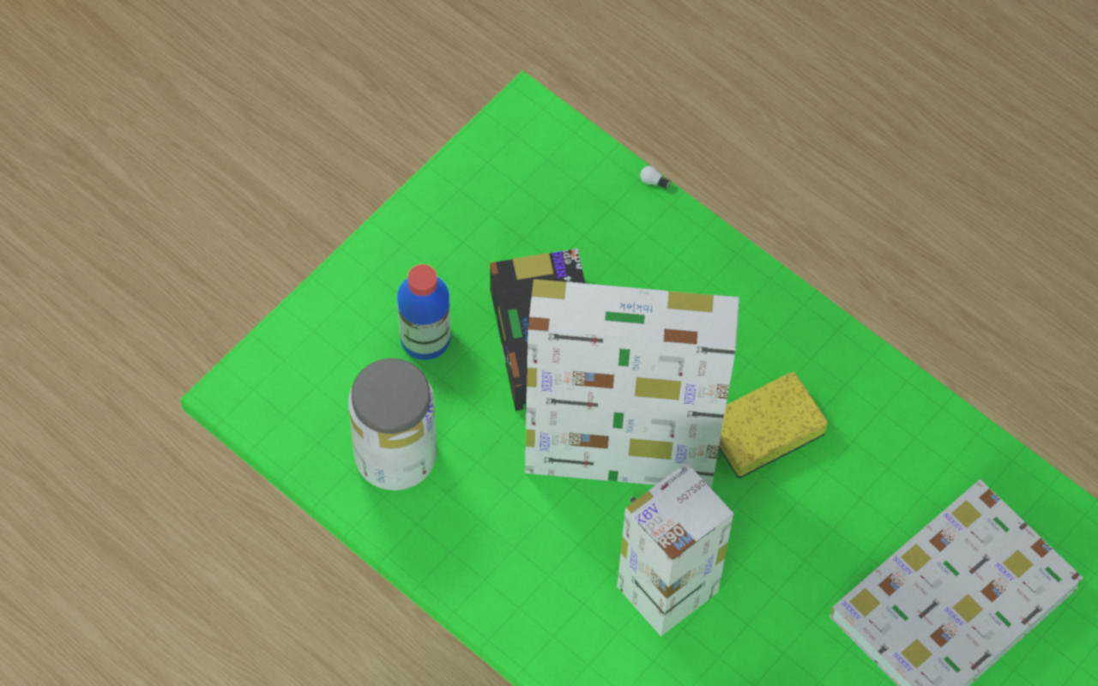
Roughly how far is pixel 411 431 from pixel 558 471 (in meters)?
0.190

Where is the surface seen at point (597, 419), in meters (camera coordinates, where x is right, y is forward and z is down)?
(0.048, 2.701, 0.076)

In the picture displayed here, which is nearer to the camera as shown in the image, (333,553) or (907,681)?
(907,681)

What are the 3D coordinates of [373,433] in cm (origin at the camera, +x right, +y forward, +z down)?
(-17.4, 270.5, 9.0)

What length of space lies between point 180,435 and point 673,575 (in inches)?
48.56

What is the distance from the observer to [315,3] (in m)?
4.000

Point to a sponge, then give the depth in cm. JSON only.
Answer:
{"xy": [769, 424], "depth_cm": 282.8}

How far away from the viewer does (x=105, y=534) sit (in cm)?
361.2

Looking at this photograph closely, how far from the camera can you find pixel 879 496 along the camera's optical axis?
2.827m

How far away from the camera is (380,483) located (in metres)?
2.804

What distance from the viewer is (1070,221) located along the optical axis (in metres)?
3.855

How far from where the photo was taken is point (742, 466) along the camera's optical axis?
9.211 ft

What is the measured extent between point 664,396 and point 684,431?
0.079m

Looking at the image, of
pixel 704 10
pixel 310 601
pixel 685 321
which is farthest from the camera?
pixel 704 10

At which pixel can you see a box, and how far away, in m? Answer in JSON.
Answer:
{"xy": [673, 548], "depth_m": 2.576}

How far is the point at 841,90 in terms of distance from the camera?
12.950 ft

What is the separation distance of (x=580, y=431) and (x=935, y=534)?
15.00 inches

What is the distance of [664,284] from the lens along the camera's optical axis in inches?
115.58

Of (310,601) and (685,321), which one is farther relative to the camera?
(310,601)
